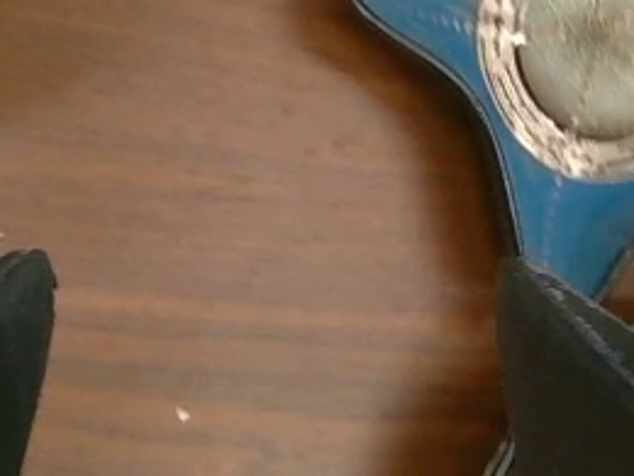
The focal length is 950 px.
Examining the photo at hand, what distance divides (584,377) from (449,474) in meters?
0.26

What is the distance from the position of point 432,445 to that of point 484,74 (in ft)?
0.44

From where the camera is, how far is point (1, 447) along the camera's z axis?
5.11 inches

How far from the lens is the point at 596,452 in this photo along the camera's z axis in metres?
0.10

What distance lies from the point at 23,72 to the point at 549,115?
19.0 centimetres

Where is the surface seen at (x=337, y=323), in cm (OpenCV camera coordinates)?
(0.7, 2.9, 34.0)

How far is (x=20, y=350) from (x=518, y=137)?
24.7 centimetres

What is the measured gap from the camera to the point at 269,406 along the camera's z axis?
13.14 inches

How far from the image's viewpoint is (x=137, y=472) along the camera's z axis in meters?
0.32

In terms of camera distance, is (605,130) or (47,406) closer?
(47,406)

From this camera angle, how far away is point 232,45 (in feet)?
1.08

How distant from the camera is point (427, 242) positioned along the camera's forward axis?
35.0 centimetres

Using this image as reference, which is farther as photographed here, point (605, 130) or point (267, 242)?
point (605, 130)

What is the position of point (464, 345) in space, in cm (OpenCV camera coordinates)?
(5.4, 3.8, 35.4)

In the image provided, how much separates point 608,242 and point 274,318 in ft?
0.39

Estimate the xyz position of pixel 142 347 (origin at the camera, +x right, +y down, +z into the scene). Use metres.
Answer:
(-0.058, 0.035, 0.321)

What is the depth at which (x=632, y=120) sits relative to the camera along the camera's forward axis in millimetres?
363

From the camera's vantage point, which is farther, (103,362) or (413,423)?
(413,423)

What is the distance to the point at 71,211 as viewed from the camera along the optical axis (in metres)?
0.31

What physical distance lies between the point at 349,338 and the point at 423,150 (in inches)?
2.86

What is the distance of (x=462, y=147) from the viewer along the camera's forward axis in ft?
1.16
